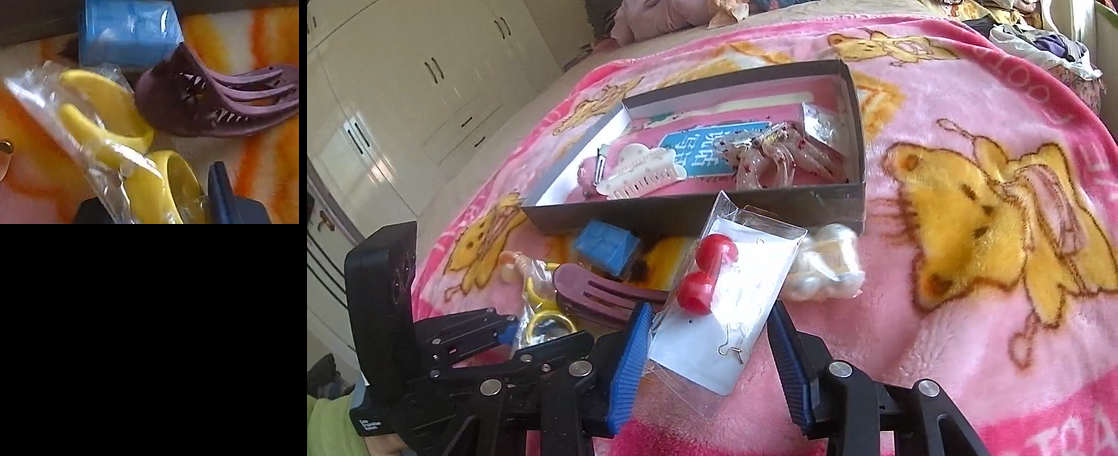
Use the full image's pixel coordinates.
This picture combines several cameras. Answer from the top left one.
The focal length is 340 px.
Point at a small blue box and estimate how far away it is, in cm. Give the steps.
Position in the image: (127, 33)
Endpoints: (78, 29), (182, 37)
Apparent size = sqrt((182 - 78)^2 + (37 - 29)^2) = 104 px
Real size ≈ 4.4 cm
Distance from the camera = focal length * real size / apparent size = 340 * 4.4 / 104 = 14.4 cm
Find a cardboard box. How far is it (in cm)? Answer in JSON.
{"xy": [6, 27], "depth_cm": 14.0}
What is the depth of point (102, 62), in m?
0.13
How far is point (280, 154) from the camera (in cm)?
14.6
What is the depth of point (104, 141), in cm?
10.1
